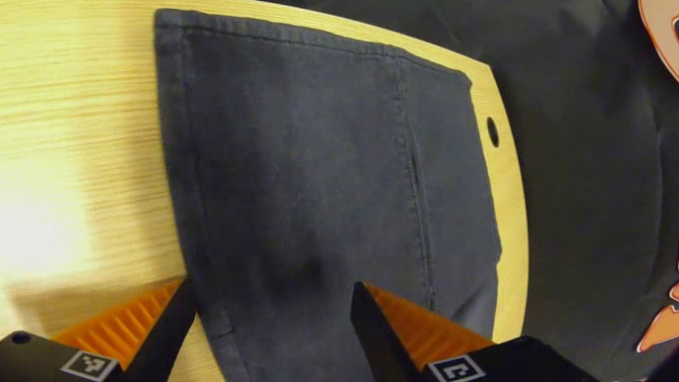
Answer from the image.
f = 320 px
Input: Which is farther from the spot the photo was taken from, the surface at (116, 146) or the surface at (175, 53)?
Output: surface at (175, 53)
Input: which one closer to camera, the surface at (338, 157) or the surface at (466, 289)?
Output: surface at (338, 157)
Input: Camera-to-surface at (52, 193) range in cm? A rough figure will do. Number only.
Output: 11
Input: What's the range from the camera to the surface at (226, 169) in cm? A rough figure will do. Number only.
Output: 18
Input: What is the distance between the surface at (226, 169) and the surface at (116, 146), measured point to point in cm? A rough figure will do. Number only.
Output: 7
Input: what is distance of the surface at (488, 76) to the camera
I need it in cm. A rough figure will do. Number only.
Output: 64
